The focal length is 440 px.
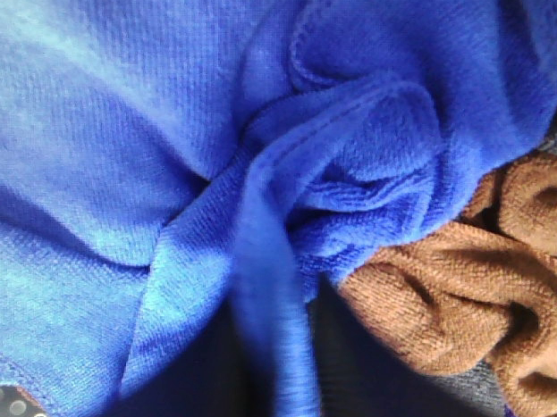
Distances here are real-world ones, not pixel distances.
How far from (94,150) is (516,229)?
128 mm

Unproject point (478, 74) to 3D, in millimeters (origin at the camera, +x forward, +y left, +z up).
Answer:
(102, -47, 31)

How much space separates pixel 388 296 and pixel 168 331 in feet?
0.237

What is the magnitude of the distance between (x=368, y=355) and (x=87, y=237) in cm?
8.9

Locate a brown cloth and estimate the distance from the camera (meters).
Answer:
(440, 307), 0.152 meters

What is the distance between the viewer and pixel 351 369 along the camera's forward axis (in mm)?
88

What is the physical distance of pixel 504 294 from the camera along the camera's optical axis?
14.2 centimetres

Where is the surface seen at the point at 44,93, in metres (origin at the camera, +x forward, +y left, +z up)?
(0.105, 0.056, 0.027)

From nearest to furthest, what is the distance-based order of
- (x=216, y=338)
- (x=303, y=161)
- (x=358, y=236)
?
1. (x=216, y=338)
2. (x=303, y=161)
3. (x=358, y=236)

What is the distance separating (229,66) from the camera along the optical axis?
0.102 metres

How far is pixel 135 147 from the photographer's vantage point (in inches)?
4.60

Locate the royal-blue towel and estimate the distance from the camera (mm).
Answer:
[155, 146], 118 mm

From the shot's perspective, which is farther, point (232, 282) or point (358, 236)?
point (358, 236)

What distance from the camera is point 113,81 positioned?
0.324ft

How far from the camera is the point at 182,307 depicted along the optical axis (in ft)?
0.458

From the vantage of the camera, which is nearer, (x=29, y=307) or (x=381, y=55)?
(x=381, y=55)

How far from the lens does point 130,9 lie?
0.087 metres

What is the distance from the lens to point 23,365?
0.490 feet

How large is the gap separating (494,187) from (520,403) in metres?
0.073
